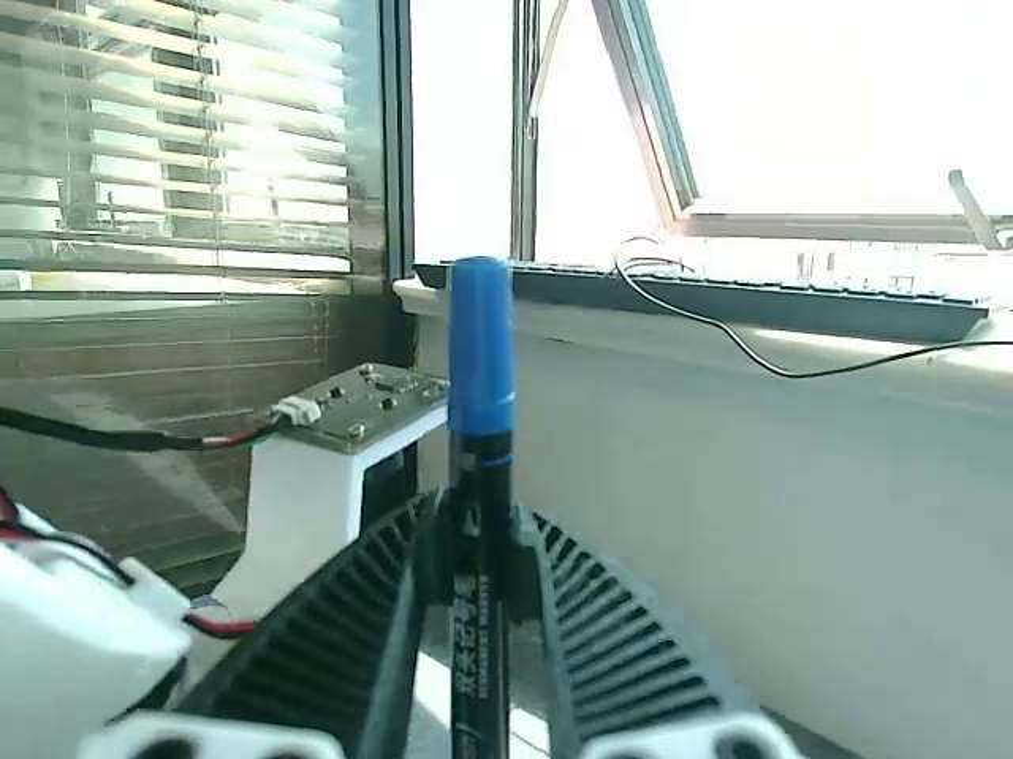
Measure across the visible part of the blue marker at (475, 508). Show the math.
True size ~ 1.0 cm
Endpoints: (451, 508), (512, 508)
Size in pixels = 512 - 451 = 61 px
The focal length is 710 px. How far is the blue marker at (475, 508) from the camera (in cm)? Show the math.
Distance = focal length * true size / size in pixels = 710 * 1.0 / 61 = 11.6 cm
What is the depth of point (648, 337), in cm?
49.9
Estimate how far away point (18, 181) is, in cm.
53.7
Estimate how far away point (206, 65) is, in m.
0.61
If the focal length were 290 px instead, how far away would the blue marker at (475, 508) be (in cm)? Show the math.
Distance = focal length * true size / size in pixels = 290 * 1.0 / 61 = 4.8 cm
